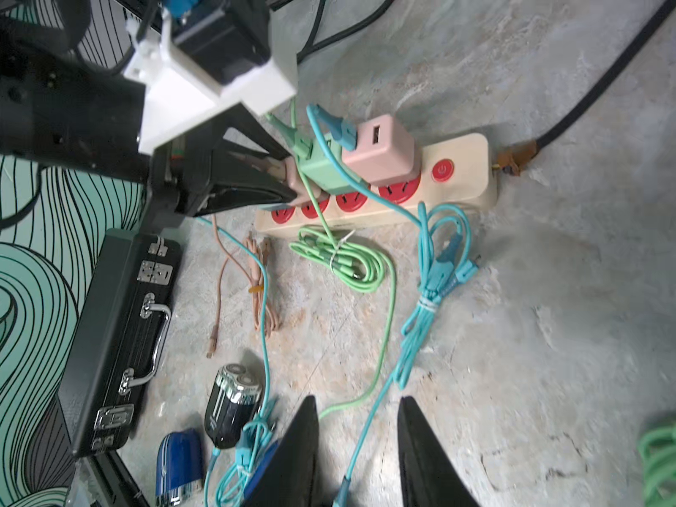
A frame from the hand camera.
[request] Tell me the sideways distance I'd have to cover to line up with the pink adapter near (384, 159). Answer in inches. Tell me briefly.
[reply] About 0.7 inches to the right.
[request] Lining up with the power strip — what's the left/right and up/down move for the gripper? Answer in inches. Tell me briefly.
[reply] Translate 2.8 inches to the right and 1.5 inches up.
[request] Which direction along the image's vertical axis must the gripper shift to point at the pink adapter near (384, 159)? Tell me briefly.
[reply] Should be up.
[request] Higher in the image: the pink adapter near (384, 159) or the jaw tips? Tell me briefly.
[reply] In the image, the pink adapter near (384, 159) appears higher than the jaw tips.
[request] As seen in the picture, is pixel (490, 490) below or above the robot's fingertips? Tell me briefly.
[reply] In the picture, pixel (490, 490) is below the robot's fingertips.
